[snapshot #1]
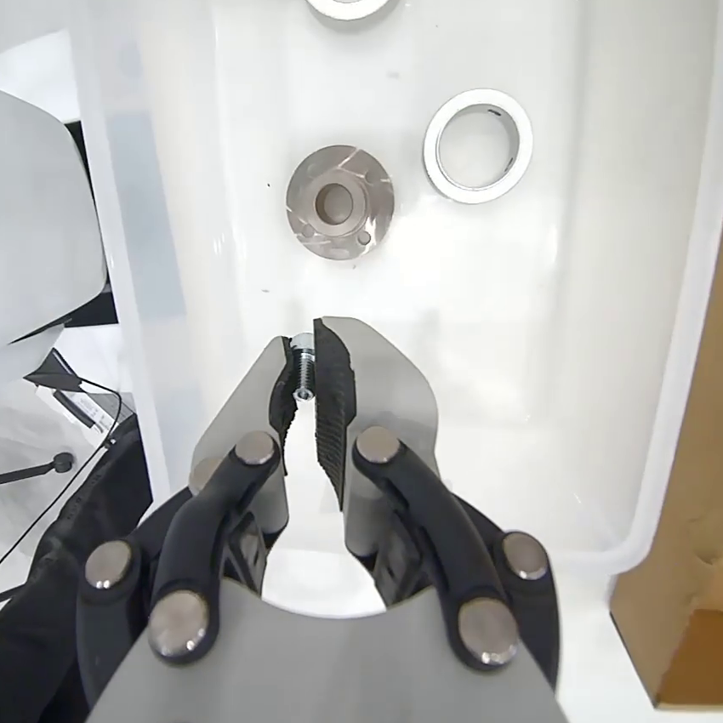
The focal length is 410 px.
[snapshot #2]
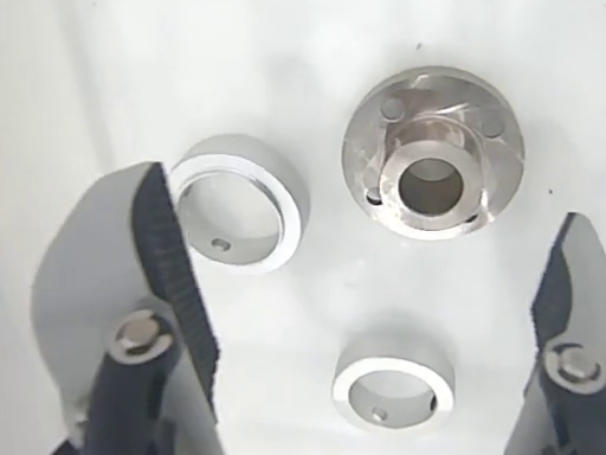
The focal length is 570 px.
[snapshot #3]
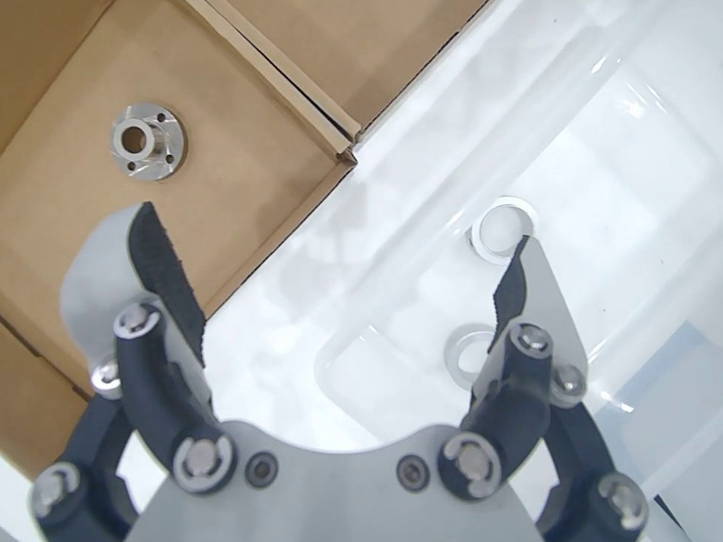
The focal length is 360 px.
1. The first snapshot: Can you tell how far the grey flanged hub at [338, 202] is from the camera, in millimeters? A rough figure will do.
About 194 mm
